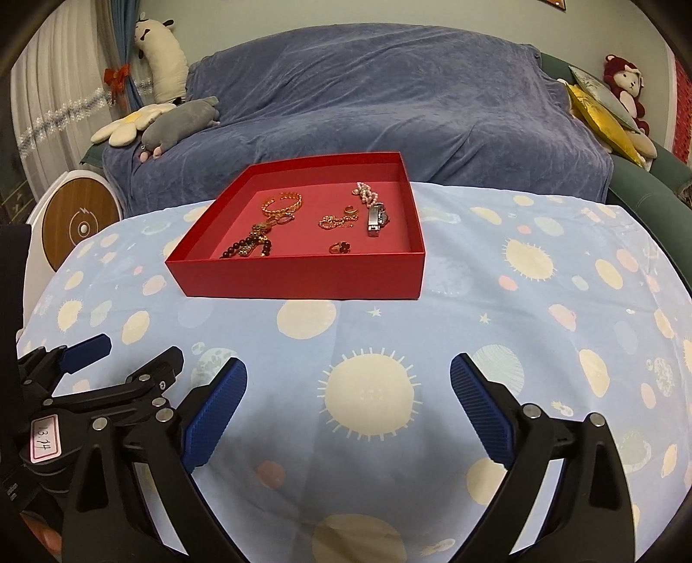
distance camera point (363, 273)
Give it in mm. about 205mm
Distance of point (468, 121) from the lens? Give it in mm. about 729mm
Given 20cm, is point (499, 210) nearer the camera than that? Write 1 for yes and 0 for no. 0
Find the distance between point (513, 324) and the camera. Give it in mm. about 191mm
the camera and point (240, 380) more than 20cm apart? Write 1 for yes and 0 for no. 0
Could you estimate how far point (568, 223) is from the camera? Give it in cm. about 28.8cm
